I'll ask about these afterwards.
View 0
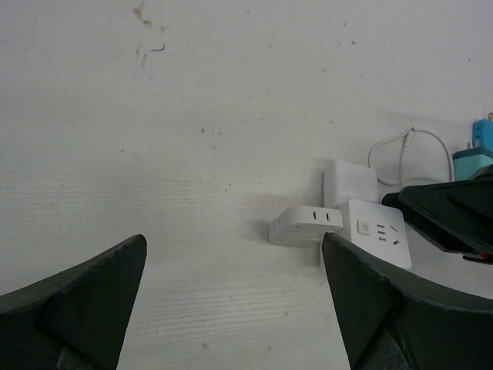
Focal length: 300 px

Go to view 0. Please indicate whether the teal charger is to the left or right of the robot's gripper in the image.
right

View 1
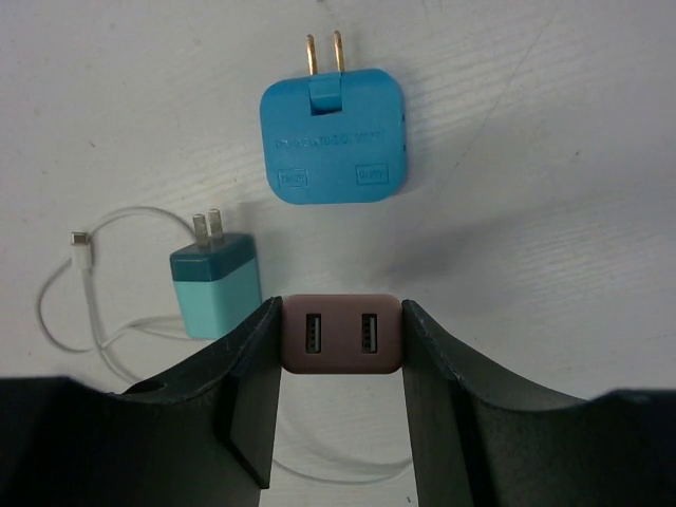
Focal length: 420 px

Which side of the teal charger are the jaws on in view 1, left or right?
right

